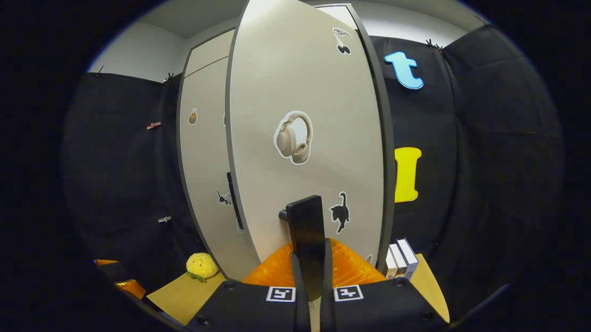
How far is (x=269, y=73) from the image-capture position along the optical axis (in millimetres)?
126

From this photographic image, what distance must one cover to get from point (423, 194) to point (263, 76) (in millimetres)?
833

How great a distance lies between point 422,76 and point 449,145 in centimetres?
40.5

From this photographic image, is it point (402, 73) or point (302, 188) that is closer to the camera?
point (302, 188)

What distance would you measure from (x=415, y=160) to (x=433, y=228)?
0.454m

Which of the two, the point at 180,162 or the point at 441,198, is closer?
the point at 180,162

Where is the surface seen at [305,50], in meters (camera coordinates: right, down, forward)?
(0.007, -0.141, 0.141)

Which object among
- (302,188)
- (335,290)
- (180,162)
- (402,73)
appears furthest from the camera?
(402,73)

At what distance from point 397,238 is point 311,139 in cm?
86.3

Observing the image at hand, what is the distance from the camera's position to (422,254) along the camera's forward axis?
0.647 meters

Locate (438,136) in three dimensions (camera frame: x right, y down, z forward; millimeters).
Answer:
(647, -154, 558)

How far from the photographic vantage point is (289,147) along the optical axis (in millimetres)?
141

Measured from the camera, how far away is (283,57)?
13.0 cm

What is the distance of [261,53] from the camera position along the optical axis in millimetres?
119

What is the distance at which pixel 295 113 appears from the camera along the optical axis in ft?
0.467

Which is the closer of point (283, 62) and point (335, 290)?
point (335, 290)

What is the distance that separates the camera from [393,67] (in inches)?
22.13

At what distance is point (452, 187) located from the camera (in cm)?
56.0

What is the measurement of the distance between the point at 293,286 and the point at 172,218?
1280mm

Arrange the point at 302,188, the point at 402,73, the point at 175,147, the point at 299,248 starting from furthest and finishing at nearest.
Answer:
the point at 175,147, the point at 402,73, the point at 302,188, the point at 299,248

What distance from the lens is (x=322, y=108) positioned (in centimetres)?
15.8

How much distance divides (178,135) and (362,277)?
20.75 inches

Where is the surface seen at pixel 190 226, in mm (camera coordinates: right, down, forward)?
(-746, 471, 938)
